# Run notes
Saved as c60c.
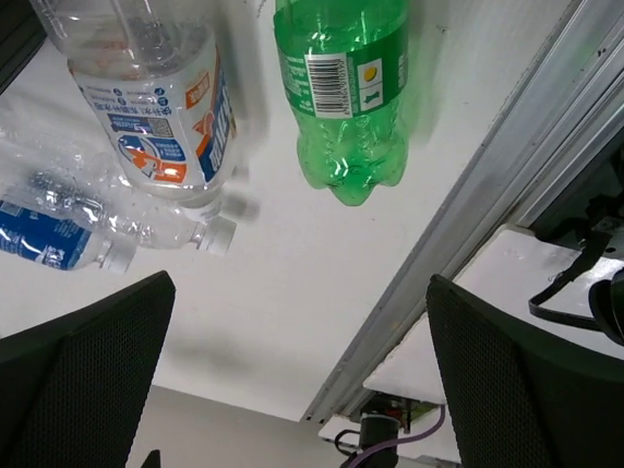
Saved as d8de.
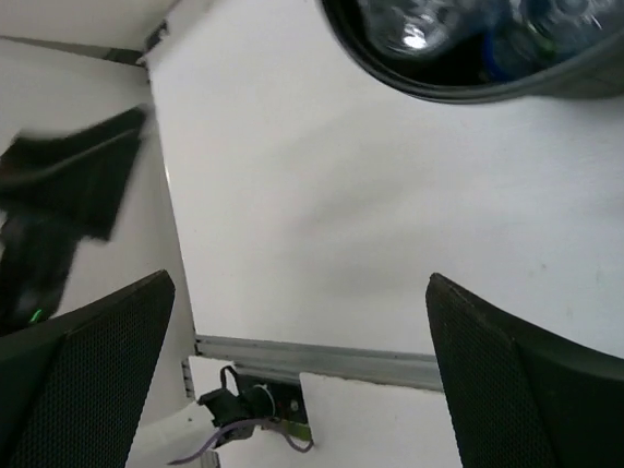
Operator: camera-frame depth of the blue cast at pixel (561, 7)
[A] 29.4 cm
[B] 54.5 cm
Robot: A
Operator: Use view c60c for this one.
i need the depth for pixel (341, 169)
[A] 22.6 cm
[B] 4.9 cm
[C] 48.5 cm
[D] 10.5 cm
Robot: A
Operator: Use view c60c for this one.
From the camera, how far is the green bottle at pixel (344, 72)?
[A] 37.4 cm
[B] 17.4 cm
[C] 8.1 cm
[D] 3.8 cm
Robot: B
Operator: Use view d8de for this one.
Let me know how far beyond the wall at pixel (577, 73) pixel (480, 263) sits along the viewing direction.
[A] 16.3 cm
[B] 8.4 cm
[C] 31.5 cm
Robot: C
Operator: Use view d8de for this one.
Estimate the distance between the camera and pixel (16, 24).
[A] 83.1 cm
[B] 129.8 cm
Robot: A
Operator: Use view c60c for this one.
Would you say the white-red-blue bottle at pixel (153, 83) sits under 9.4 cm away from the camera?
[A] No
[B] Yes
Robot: A
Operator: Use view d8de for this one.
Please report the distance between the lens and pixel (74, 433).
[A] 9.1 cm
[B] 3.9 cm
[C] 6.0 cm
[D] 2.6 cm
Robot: A
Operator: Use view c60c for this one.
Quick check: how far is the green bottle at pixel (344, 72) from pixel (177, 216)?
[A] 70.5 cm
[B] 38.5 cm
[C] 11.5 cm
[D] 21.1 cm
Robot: D
